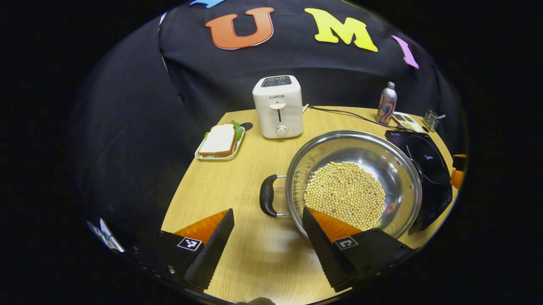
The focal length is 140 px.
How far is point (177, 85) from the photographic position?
0.47 m

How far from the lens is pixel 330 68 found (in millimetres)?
418

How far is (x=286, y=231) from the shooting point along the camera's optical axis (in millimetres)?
194

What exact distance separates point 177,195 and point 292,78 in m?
0.49

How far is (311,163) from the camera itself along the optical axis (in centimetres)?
25.9

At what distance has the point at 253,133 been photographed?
1.337 ft

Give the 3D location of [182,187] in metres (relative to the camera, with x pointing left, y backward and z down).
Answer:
(0.229, -0.288, 0.096)

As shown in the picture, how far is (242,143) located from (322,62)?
0.49m

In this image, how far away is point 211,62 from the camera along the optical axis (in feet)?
1.37

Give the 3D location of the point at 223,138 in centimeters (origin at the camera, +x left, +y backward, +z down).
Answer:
(12.9, -35.3, -5.0)

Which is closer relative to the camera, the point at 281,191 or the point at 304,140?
the point at 281,191

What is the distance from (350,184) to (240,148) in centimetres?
28.9

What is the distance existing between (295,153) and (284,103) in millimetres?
135

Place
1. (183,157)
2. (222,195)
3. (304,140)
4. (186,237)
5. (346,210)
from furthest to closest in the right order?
(183,157) > (304,140) > (222,195) > (346,210) > (186,237)

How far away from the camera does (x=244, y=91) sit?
0.53m

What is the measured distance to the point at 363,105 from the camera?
510 millimetres

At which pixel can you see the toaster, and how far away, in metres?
(278, 106), 0.284 metres

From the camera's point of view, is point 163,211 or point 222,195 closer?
point 222,195
